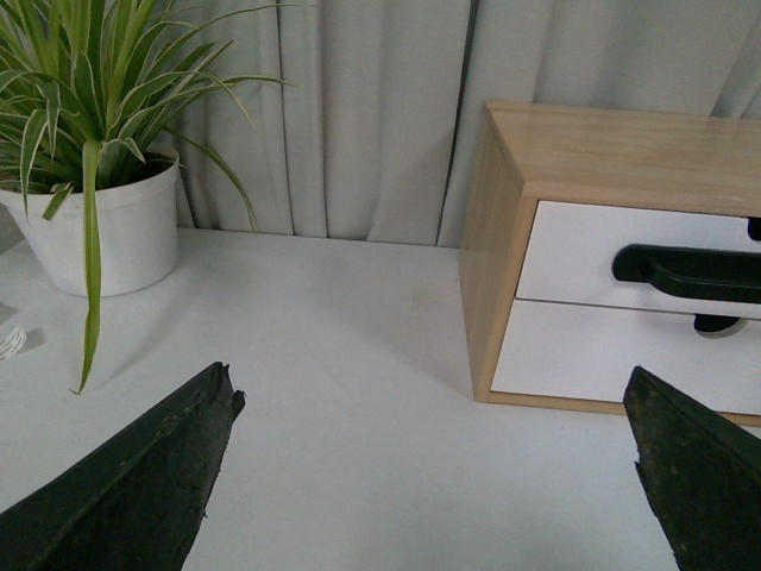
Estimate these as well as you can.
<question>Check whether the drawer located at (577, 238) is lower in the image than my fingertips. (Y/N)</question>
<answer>N</answer>
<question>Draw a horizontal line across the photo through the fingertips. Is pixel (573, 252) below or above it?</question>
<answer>above</answer>
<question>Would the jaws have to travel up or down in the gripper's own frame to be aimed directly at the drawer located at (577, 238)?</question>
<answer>down</answer>
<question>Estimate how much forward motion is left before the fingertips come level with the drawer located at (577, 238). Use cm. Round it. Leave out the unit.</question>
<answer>23</answer>
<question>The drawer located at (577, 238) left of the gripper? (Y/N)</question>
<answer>N</answer>
